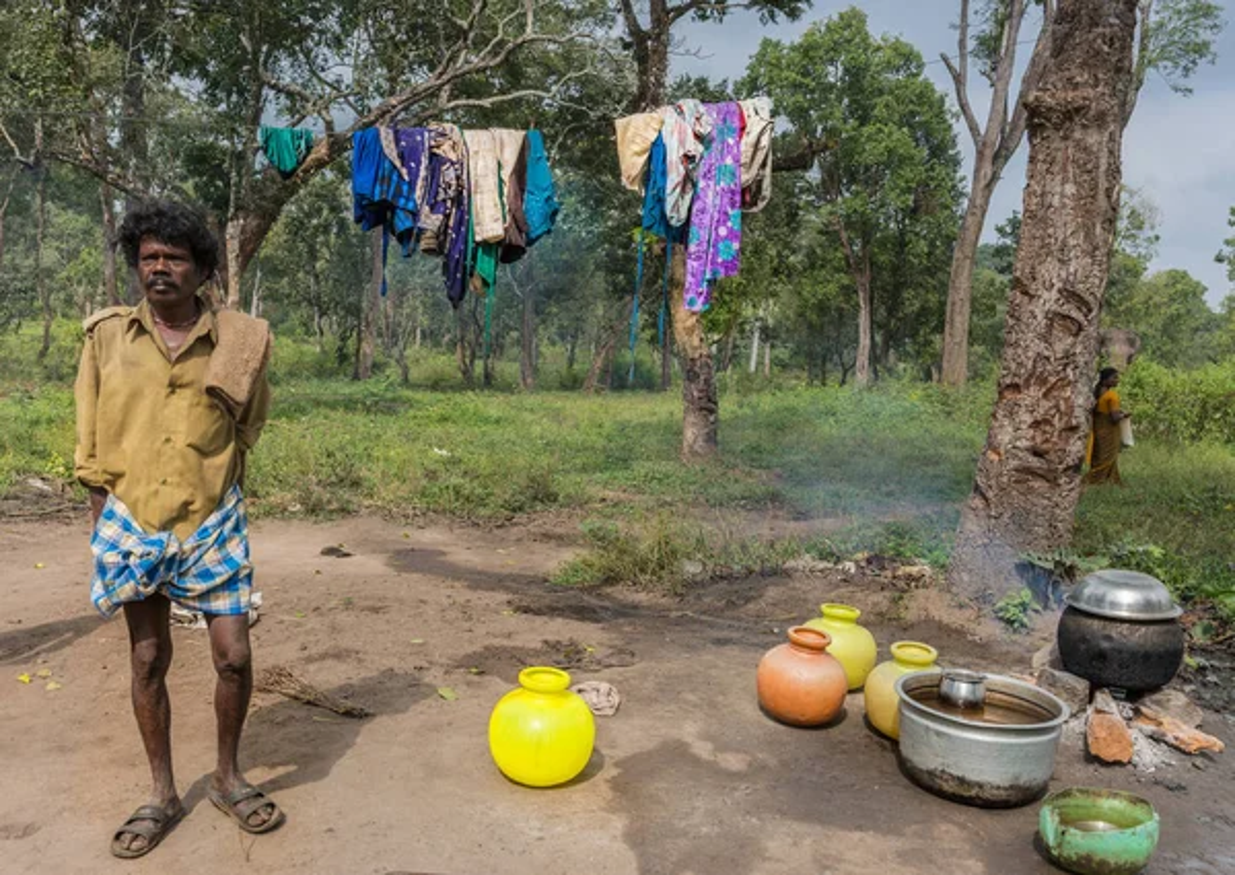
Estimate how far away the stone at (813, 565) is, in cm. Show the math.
Edge pixels: (783, 565), (835, 565)
Actual size ≈ 37.7 cm
Size in pixels = 835 - 783 = 52 px
Focal length ≈ 880 px
Distance from the camera = focal length · actual size / size in pixels = 880 · 37.7 / 52 = 638.0 cm
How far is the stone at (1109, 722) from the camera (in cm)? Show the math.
Edge pixels: (1107, 690), (1107, 764)
Actual size ≈ 31.5 cm
Size in pixels = 764 - 690 = 74 px
Distance from the camera = focal length · actual size / size in pixels = 880 · 31.5 / 74 = 374.6 cm
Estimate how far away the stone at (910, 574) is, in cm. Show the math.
Edge pixels: (892, 573), (933, 576)
Actual size ≈ 27.9 cm
Size in pixels = √((933 - 892)² + (576 - 573)²) = 41 px
Distance from the camera = focal length · actual size / size in pixels = 880 · 27.9 / 41 = 598.8 cm
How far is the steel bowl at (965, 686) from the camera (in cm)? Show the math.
Edge pixels: (938, 689), (986, 689)
Actual size ≈ 19.8 cm
Size in pixels = 986 - 938 = 48 px
Distance from the camera = focal length · actual size / size in pixels = 880 · 19.8 / 48 = 363.0 cm
